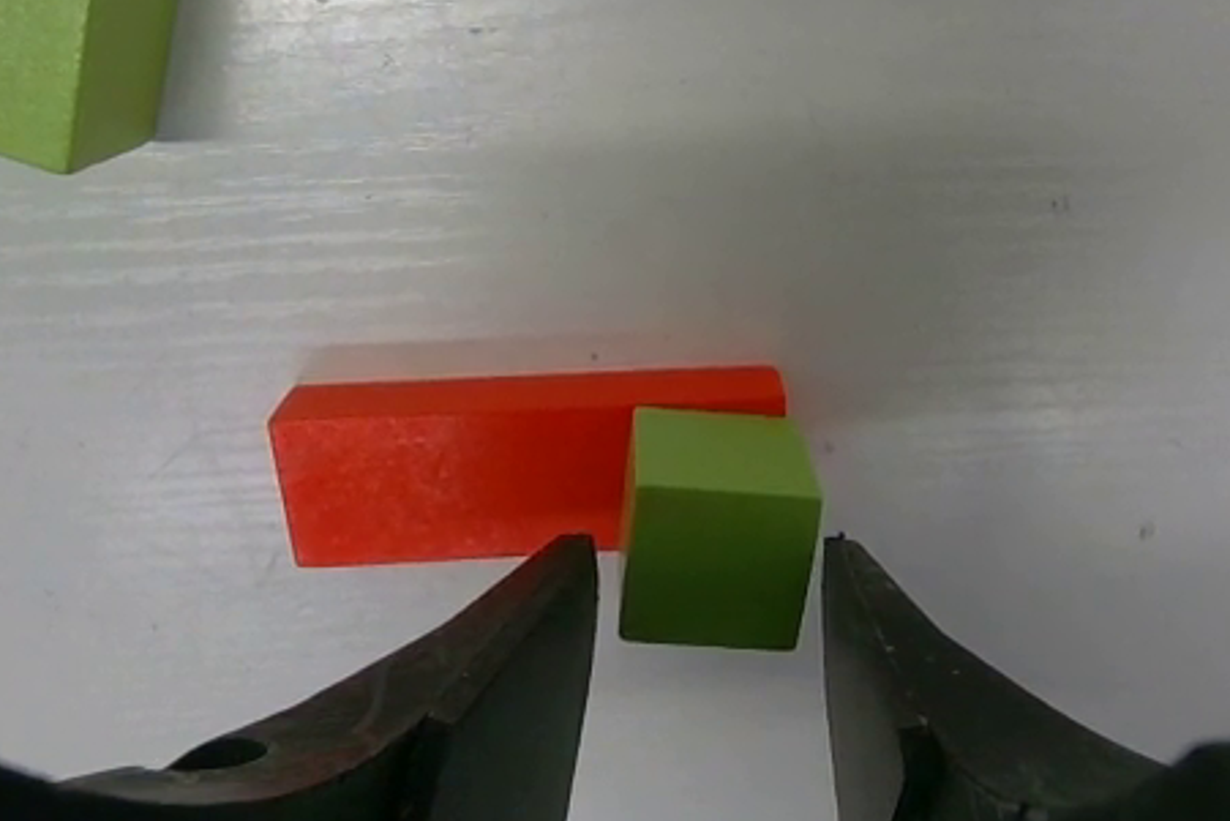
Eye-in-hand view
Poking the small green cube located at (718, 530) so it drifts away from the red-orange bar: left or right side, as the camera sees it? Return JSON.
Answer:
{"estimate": "left"}
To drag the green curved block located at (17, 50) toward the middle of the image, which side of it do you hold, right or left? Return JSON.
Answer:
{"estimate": "right"}
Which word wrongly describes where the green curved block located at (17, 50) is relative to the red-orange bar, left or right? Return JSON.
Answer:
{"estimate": "right"}
